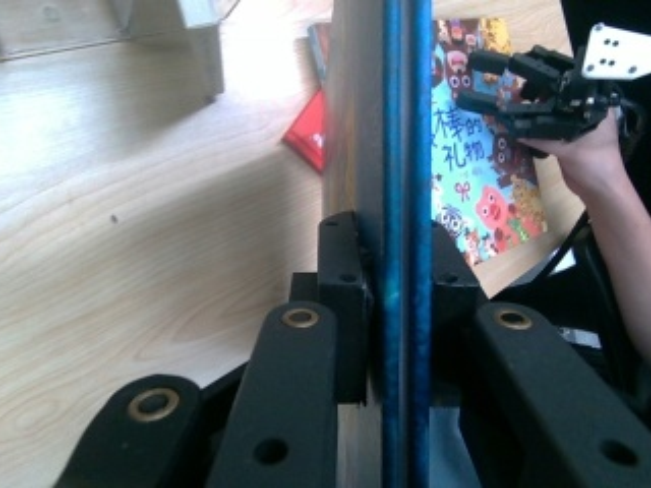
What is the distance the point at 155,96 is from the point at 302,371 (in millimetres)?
317

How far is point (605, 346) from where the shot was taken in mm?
529

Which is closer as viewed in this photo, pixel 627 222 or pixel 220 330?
pixel 220 330

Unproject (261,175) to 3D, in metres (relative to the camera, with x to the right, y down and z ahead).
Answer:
(-0.053, -0.056, 0.368)

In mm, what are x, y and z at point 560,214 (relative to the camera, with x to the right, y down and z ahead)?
(313, -39, 580)

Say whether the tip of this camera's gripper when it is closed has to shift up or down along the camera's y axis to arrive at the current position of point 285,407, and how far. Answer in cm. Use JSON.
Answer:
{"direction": "down", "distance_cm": 1.8}

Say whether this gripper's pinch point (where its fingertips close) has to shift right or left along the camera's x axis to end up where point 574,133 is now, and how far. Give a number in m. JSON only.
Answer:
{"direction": "right", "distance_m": 0.228}

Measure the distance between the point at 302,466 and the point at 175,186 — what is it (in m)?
0.313

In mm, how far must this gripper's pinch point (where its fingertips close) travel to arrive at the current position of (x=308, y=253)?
277

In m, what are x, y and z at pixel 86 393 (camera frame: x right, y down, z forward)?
(-0.161, 0.101, 0.299)

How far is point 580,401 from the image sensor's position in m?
0.054

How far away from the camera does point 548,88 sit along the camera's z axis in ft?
1.440

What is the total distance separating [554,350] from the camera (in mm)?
64

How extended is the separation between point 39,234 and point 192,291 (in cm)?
10.6

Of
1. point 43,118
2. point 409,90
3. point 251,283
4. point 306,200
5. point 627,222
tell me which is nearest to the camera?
point 409,90

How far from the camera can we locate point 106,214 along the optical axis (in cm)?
30.8

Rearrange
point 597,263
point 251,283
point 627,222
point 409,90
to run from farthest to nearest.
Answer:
point 597,263 → point 627,222 → point 251,283 → point 409,90

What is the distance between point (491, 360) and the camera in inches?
2.60

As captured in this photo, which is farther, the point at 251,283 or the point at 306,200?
the point at 306,200

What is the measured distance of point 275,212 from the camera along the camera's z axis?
0.373m

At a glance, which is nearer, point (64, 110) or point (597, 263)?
point (64, 110)

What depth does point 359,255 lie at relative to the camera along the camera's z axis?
0.092m

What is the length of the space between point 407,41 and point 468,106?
0.400m

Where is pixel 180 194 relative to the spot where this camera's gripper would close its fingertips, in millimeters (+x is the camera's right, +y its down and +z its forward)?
(-121, -39, 222)

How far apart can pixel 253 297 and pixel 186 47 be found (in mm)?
201

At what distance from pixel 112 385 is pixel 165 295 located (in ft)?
0.229

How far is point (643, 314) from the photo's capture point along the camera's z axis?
480 millimetres
